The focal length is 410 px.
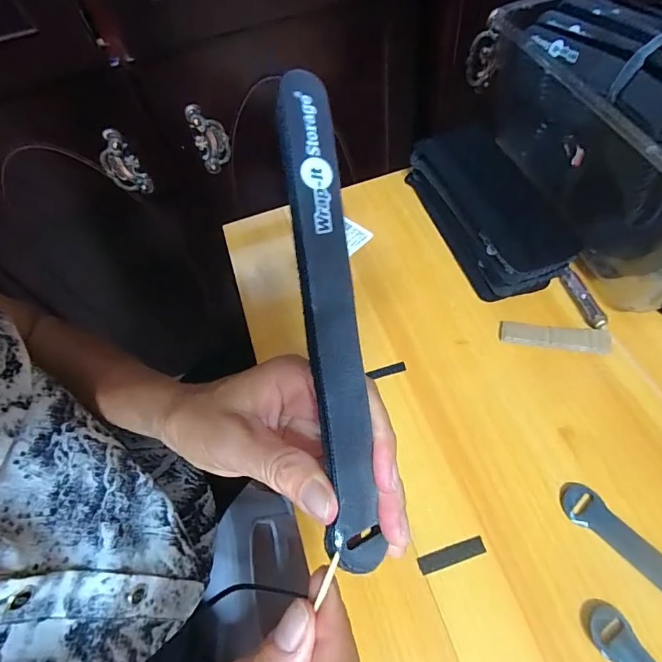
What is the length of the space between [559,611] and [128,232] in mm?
686

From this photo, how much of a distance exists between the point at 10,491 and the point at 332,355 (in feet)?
0.618

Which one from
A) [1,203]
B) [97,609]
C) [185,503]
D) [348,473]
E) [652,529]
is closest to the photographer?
[348,473]

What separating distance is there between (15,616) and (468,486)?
0.930ft

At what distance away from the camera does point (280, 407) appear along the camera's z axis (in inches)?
7.94

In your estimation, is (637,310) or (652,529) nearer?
(652,529)

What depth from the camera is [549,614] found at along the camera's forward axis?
262 millimetres

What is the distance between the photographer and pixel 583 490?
0.298m

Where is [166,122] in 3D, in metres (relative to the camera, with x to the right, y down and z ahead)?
(-0.203, -0.256, 0.507)

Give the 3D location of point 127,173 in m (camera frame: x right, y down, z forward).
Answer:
(-0.264, -0.204, 0.534)

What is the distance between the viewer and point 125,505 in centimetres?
27.8

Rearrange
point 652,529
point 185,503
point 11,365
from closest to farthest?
point 11,365 → point 652,529 → point 185,503

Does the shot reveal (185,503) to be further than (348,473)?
Yes

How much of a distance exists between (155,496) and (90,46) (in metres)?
0.446

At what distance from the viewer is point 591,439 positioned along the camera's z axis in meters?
0.318

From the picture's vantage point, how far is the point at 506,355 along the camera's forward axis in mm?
363

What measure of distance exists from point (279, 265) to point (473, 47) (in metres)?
0.394

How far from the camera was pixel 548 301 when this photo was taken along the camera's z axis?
382mm

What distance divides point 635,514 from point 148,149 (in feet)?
2.067

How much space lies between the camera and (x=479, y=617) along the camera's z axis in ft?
0.877

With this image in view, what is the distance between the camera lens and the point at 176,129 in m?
0.515

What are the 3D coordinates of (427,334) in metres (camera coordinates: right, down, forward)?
(0.089, 0.003, 0.381)

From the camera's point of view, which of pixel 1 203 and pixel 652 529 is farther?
pixel 1 203
